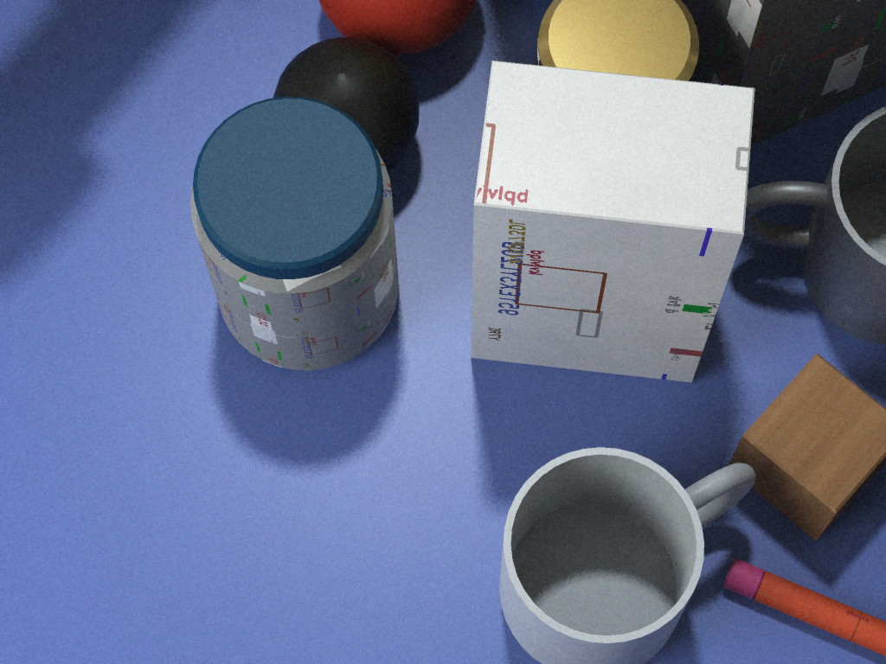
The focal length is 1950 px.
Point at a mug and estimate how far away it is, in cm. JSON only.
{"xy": [830, 236], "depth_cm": 83.0}
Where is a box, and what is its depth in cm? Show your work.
Position in the image: (606, 218)
Edges: (473, 209), (742, 237)
Size in the image = sqrt((742 - 473)^2 + (237 - 209)^2) = 270 px
True size ≈ 9.9 cm
Depth = focal length * true size / size in the image = 1950 * 9.9 / 270 = 71.5 cm
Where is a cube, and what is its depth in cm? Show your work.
Position in the image: (815, 446)
Edges: (768, 501), (863, 391)
Size in the image = sqrt((863 - 768)^2 + (501 - 391)^2) = 145 px
True size ≈ 6.5 cm
Depth = focal length * true size / size in the image = 1950 * 6.5 / 145 = 87.4 cm
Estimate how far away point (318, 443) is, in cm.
86.3
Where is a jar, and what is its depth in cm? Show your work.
Position in the image: (297, 232)
Edges: (205, 263), (392, 202)
Size in the image = sqrt((392 - 205)^2 + (263 - 202)^2) = 197 px
True size ≈ 8.0 cm
Depth = focal length * true size / size in the image = 1950 * 8.0 / 197 = 79.2 cm
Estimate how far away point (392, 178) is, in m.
0.907
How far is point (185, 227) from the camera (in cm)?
90.0
